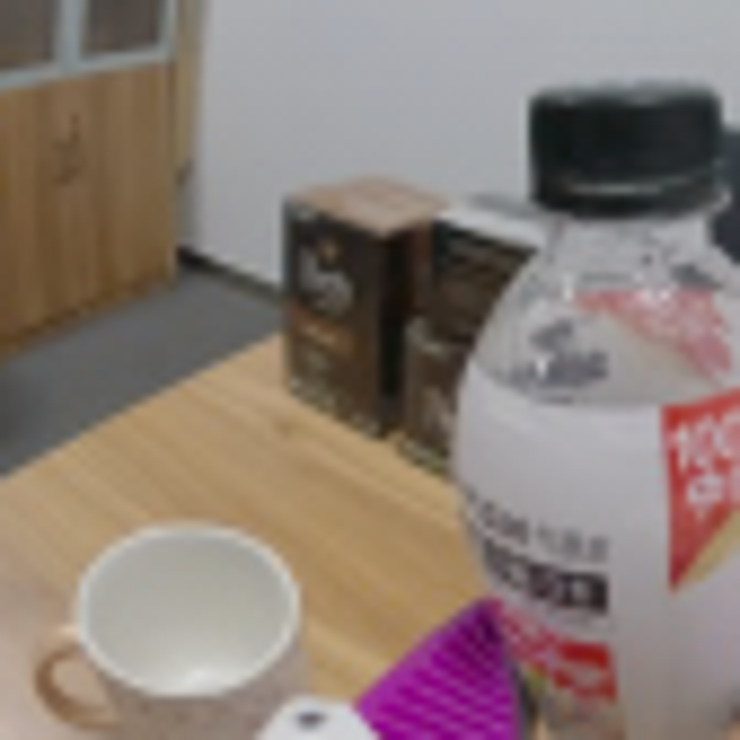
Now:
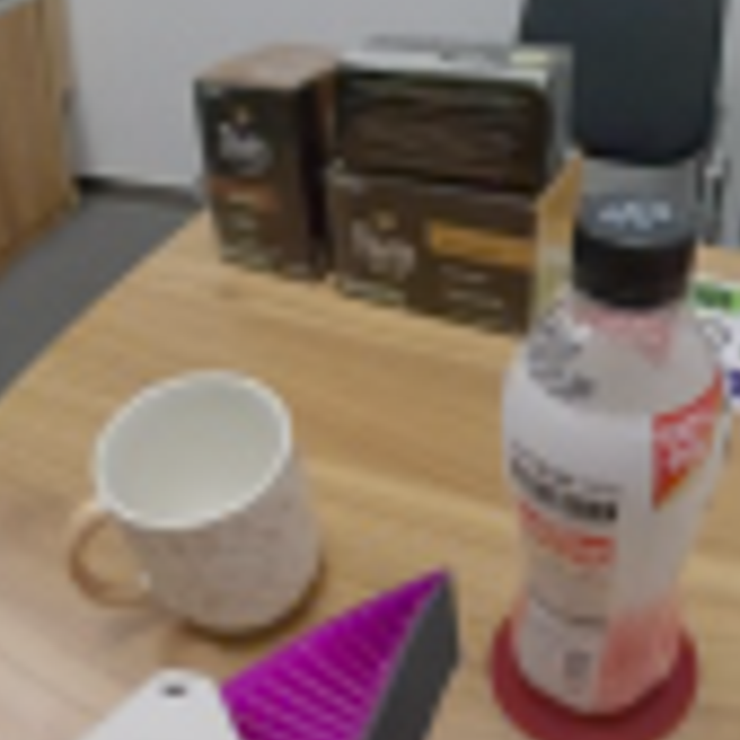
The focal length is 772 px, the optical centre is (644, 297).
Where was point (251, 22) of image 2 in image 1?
[379, 141]
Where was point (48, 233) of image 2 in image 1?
[141, 297]
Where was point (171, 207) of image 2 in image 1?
[271, 305]
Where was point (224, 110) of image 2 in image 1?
[311, 237]
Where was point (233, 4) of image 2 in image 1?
[364, 119]
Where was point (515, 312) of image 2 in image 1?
hidden
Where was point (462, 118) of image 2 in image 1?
hidden
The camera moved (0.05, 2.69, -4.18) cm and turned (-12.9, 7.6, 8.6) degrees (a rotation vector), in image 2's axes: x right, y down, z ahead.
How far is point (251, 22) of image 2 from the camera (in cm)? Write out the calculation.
In image 1: (379, 141)
Lens distortion: too large to triangulate
Depth ≈ 170.4 cm
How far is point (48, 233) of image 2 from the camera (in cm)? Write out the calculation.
In image 1: (141, 297)
Lens distortion: too large to triangulate
Depth ≈ 187.2 cm
